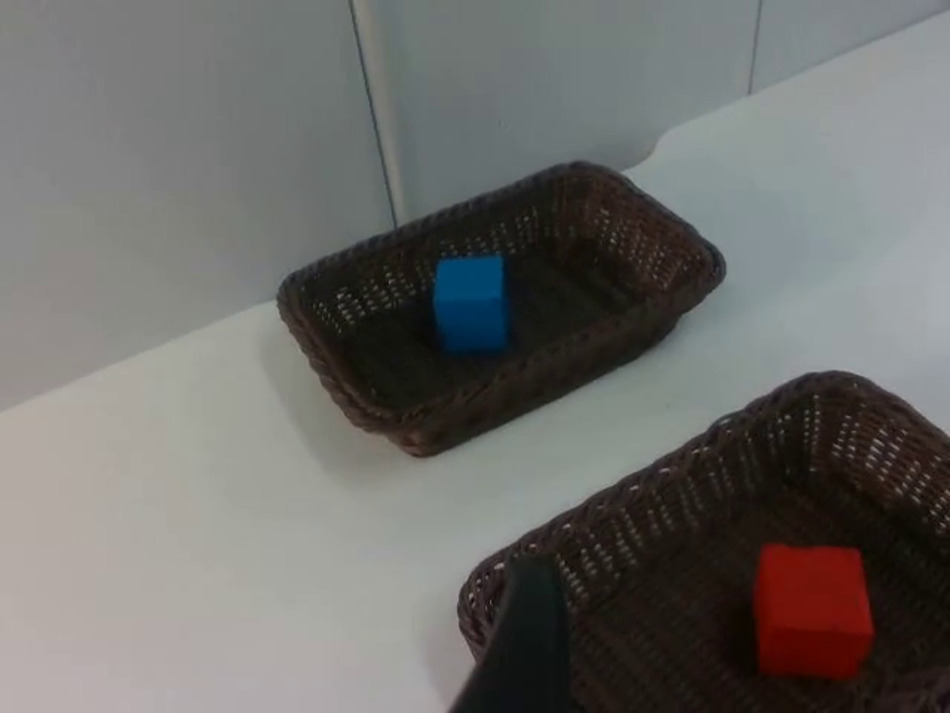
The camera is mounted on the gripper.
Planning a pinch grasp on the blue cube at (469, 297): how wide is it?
51 millimetres
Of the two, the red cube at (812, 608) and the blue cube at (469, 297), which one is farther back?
The blue cube
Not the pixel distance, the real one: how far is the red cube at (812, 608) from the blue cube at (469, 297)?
302 millimetres
